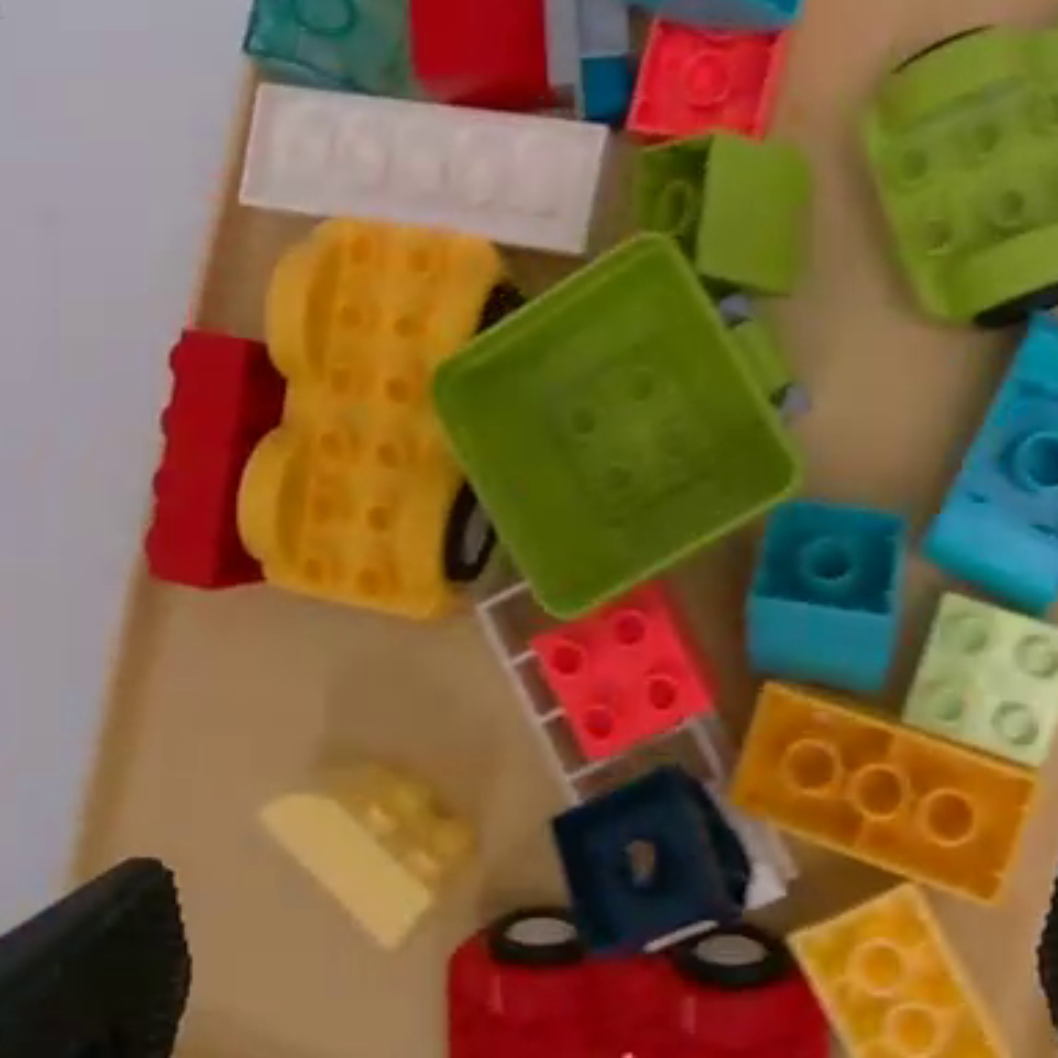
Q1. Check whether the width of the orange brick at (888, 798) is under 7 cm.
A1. yes

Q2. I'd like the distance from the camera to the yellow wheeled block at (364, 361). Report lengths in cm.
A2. 27.0

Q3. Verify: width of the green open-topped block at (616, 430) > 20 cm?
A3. no

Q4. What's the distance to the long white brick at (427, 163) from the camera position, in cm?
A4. 27.6

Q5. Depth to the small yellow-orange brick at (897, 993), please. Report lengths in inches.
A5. 9.8

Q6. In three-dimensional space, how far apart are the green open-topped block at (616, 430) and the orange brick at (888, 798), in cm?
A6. 10.6

